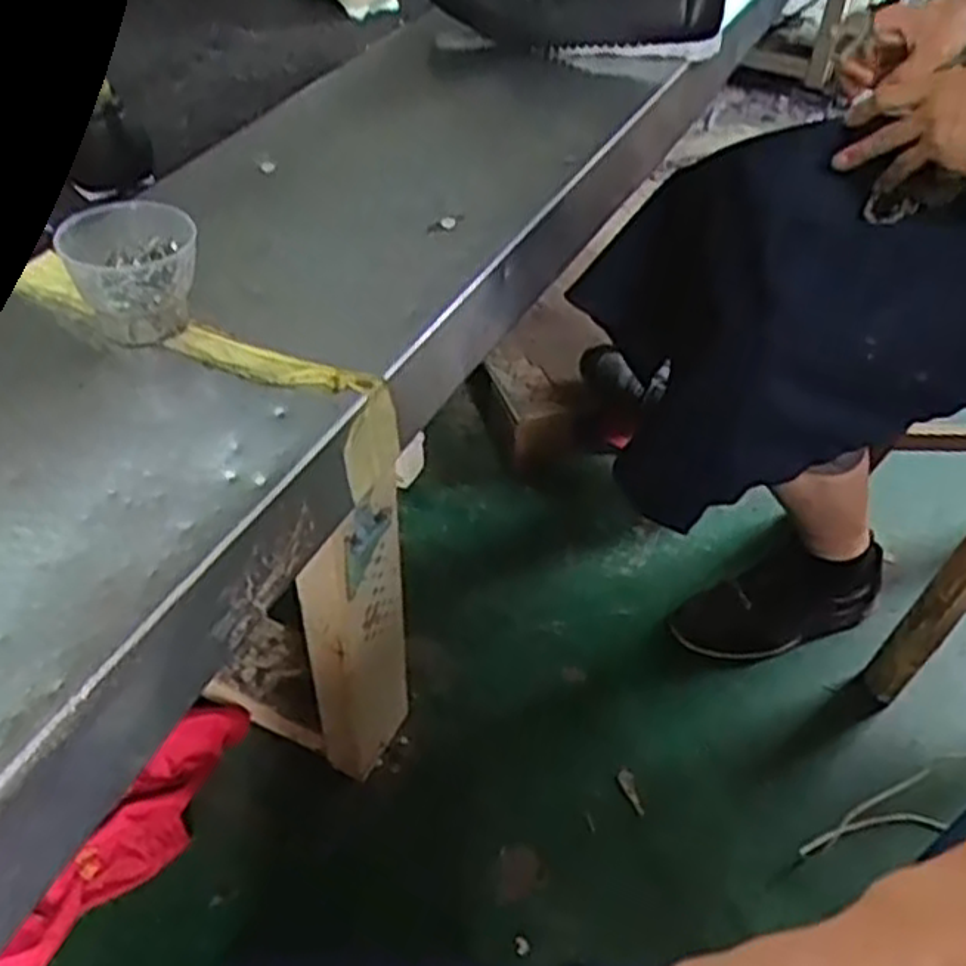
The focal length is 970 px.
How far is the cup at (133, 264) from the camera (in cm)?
48.3
